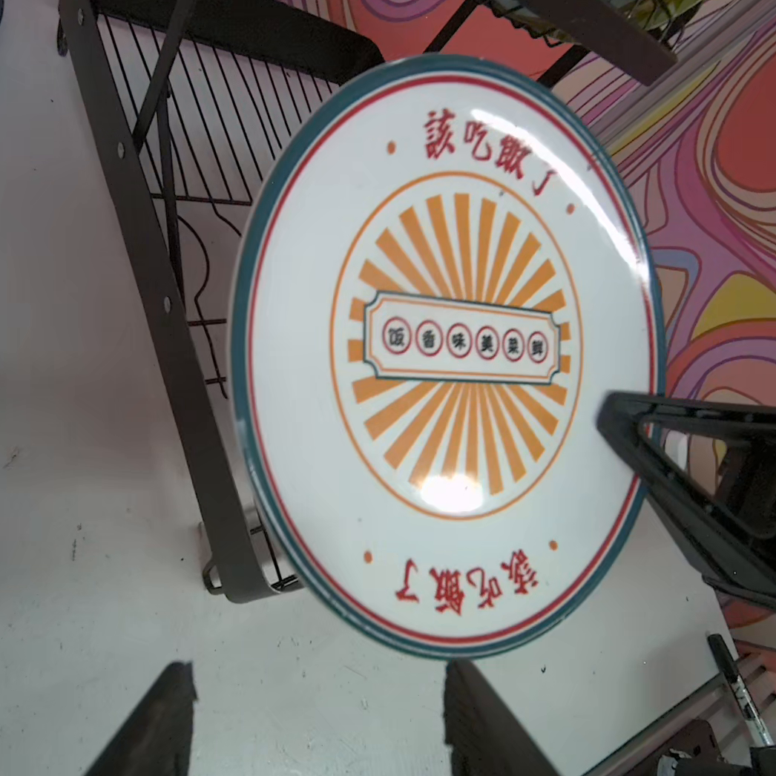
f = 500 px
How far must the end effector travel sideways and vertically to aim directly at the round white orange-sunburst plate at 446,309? right 4.5 cm, up 4.0 cm
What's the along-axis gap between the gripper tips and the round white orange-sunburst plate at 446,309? roughly 10.3 cm
